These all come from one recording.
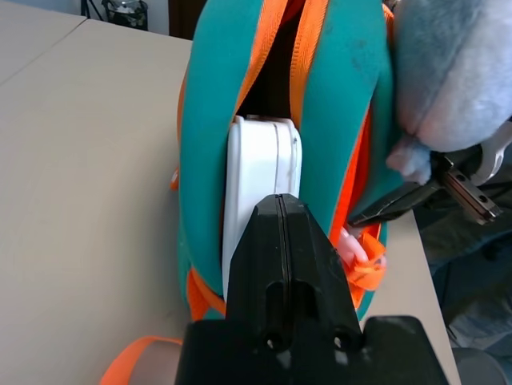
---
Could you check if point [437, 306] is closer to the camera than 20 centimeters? no
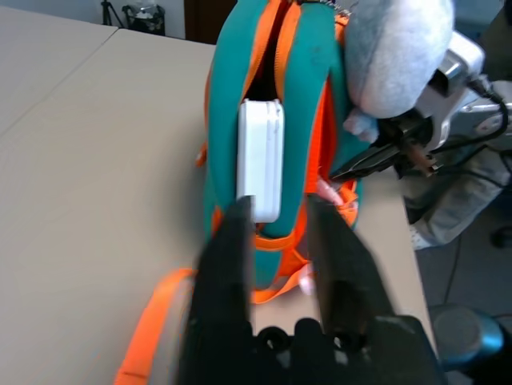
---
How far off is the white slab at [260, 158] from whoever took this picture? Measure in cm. 21.8
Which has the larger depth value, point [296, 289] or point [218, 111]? point [296, 289]
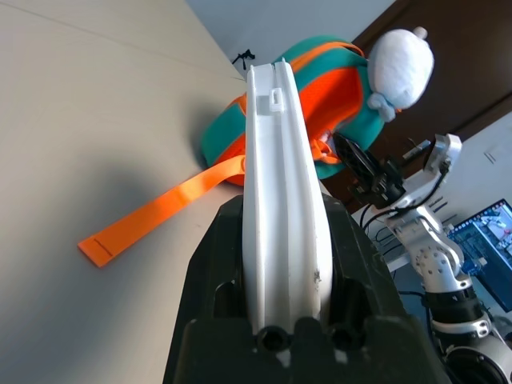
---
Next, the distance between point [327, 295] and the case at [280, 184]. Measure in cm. 3.3
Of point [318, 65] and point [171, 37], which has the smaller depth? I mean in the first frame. point [318, 65]
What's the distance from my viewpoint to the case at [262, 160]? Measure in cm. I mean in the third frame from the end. 12.1
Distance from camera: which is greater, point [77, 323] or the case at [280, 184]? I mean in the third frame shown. point [77, 323]
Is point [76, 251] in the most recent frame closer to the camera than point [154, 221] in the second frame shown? yes
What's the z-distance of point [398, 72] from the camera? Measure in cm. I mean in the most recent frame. 36.8
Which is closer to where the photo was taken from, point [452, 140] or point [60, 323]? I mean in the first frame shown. point [452, 140]
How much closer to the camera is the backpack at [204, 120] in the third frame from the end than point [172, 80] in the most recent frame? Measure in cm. 38.9
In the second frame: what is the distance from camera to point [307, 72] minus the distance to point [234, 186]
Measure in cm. -3.5
